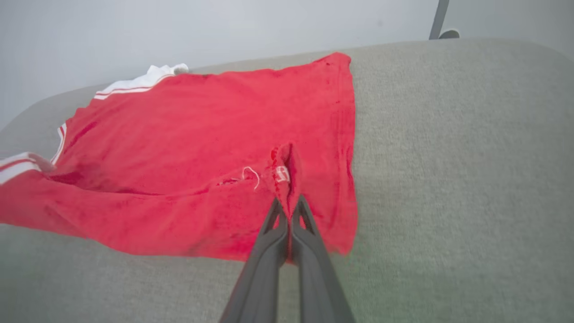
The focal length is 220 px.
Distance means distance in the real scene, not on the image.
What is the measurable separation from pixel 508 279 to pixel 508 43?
0.318 meters

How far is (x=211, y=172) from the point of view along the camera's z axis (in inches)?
8.72

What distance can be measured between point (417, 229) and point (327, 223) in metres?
0.068

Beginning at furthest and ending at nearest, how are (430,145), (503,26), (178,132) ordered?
(503,26), (178,132), (430,145)

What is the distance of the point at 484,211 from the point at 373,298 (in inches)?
4.25

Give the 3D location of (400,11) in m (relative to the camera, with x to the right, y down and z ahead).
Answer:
(0.227, -0.302, 0.428)

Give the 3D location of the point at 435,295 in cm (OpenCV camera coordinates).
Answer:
(9.9, 8.9, 14.3)

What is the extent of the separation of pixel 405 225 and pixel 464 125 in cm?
12.2

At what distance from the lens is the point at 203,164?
9.06 inches

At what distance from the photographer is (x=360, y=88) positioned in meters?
0.262

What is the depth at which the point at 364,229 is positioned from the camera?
0.563 feet

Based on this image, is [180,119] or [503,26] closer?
[180,119]

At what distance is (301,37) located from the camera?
0.488 meters

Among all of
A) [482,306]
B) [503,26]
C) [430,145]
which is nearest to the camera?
[482,306]

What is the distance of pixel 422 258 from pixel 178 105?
12.58 inches

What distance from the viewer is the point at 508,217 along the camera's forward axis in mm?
158

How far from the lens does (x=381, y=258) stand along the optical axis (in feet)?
0.524

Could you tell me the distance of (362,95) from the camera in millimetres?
253

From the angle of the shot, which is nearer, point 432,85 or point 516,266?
point 516,266

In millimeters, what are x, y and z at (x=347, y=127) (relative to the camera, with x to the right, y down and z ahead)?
(61, -35, 219)

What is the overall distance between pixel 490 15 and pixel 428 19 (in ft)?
0.409

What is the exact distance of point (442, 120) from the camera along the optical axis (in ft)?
0.701

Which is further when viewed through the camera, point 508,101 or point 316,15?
point 316,15
